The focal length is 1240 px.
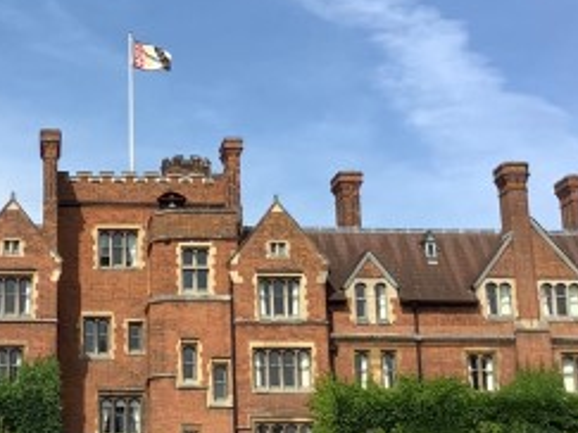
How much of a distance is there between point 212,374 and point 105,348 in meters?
4.46

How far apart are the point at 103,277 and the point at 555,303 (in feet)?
57.3

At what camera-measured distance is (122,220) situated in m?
48.2

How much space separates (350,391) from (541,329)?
806 centimetres

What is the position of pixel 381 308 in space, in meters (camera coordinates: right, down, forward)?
(3.48, 3.47, 48.34)

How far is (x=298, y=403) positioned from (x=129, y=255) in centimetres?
864

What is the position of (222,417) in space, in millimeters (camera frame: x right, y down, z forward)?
(-2435, 7207, 45259)

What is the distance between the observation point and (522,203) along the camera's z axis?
5002 cm

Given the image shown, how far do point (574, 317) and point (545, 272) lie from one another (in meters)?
1.99

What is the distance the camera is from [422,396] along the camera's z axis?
45.9 meters

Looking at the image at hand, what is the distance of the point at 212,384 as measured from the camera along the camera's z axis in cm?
4555

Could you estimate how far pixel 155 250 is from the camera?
46749 mm

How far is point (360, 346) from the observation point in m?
47.7

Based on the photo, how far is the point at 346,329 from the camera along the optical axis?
157 feet

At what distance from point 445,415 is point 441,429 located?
53 centimetres

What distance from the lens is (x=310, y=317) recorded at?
153ft

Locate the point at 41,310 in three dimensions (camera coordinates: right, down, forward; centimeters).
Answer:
(-915, 350, 4565)

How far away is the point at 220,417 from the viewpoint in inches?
1782
